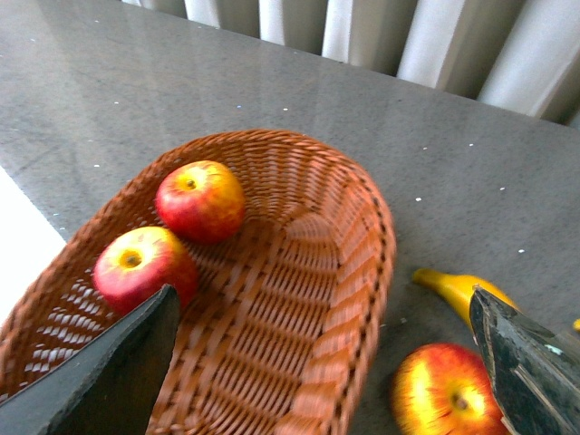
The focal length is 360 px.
<question>What's the camera depth reading for the spot at pixel (x=67, y=128)? I need it in cm. No need to be exact.</question>
<answer>About 47 centimeters.</answer>
<question>Which one is less deep in the scene, the table apple at (x=449, y=395) or the spot at pixel (x=384, y=386)?</question>
<answer>The table apple at (x=449, y=395), by the look of it.</answer>
<question>Measure the straight-line distance from the spot at pixel (x=110, y=213) to the table apple at (x=449, y=395). I need it in cm. No need to be exact.</question>
<answer>Best guess: 28 centimeters.</answer>
<question>I'm checking: the spot at pixel (x=268, y=336) further than 60 centimeters from the camera?</question>
<answer>No.</answer>
<question>Is the spot at pixel (x=30, y=266) more in the foreground than the spot at pixel (x=512, y=164)?</question>
<answer>Yes.</answer>
<question>Which is at a greater distance from the camera, the spot at pixel (x=110, y=213) or the spot at pixel (x=353, y=313)?</question>
<answer>The spot at pixel (x=110, y=213).</answer>
